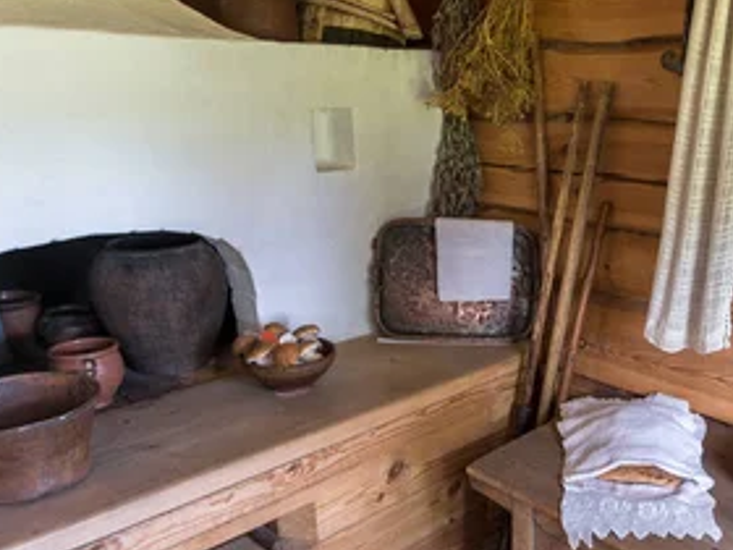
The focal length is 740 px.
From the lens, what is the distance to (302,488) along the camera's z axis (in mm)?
1510

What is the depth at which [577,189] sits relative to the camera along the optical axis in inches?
74.0

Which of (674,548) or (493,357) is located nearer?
(674,548)

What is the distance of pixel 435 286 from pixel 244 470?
789 mm

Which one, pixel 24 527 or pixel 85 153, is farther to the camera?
pixel 85 153

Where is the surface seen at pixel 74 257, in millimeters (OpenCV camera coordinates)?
(-751, -30, 2138)

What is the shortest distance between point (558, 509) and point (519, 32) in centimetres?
115

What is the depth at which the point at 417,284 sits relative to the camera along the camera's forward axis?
2011mm

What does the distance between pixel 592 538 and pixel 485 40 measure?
47.4 inches

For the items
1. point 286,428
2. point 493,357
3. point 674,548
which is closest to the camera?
point 674,548

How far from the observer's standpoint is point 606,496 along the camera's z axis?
1.34 m

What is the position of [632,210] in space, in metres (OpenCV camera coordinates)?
(0.66, -0.16, 1.76)

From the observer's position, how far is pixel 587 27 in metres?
1.78

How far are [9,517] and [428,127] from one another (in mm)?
1409

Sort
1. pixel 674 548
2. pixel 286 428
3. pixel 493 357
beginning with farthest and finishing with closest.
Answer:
pixel 493 357 > pixel 286 428 > pixel 674 548

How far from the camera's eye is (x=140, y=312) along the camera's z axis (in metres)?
1.71

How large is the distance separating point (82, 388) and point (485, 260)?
995 millimetres

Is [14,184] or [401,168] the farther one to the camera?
[401,168]

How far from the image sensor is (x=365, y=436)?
62.9 inches

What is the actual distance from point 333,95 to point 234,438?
905 millimetres

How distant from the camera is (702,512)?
126cm

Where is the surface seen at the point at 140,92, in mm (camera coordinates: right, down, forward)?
(-443, -360, 1665)

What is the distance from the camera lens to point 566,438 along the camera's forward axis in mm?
1570
